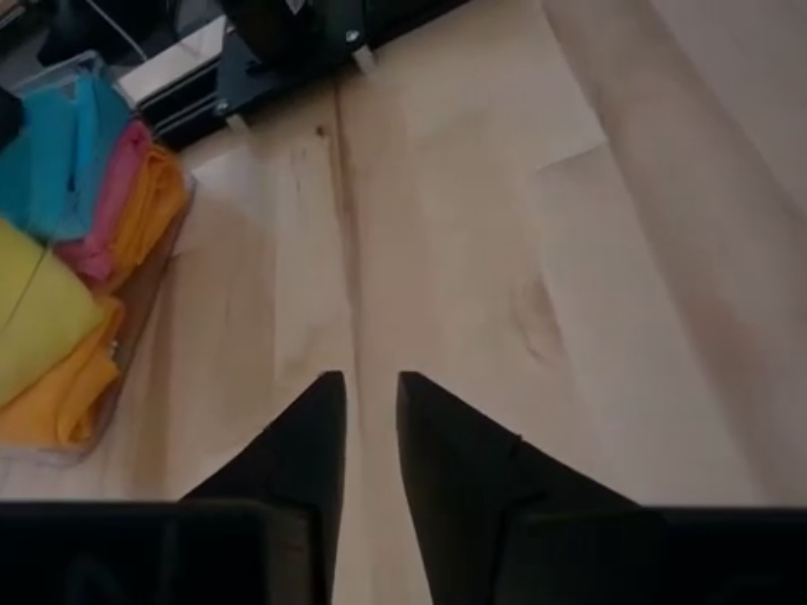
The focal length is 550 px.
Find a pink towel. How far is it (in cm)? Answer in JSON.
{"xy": [84, 252], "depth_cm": 32.6}
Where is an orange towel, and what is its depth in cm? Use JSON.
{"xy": [152, 207], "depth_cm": 37.3}
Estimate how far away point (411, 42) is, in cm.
36.8
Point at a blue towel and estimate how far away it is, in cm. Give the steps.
Pixel: (36, 185)
Opposite edges: (13, 222), (62, 89)
Apparent size = sqrt((62 - 13)^2 + (222 - 89)^2) = 142 px
Real size: about 8.3 cm
Distance = focal length * real size / apparent size = 550 * 8.3 / 142 = 32.1 cm
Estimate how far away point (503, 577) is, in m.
0.060
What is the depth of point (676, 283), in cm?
20.8
